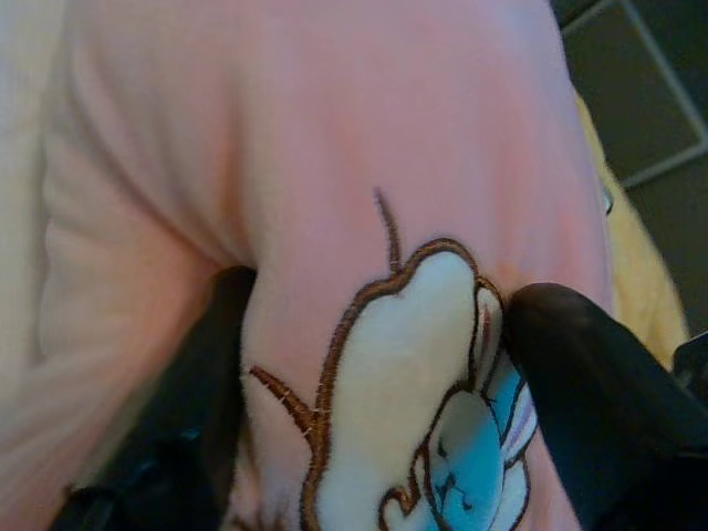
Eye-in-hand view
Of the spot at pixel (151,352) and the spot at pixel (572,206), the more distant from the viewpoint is the spot at pixel (572,206).
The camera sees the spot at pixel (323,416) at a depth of 7.2cm.
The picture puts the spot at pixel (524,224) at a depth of 11.2cm.
